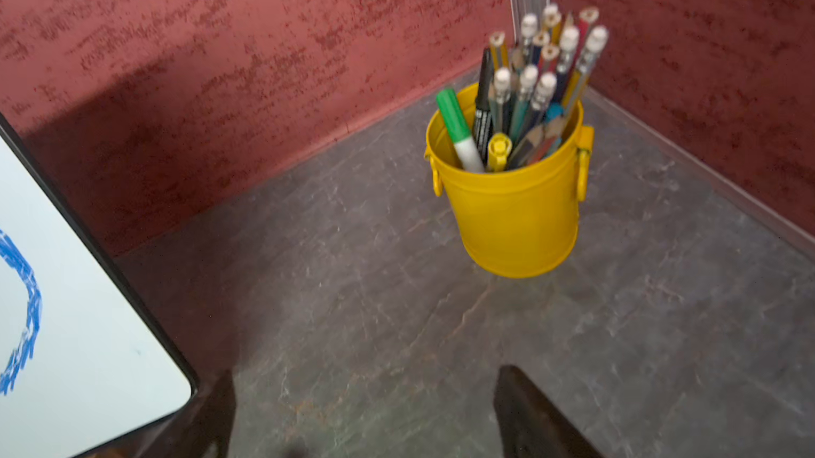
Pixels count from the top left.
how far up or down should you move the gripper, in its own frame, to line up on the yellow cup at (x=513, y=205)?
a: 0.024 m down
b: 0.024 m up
a
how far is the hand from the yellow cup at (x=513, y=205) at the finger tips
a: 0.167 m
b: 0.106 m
a
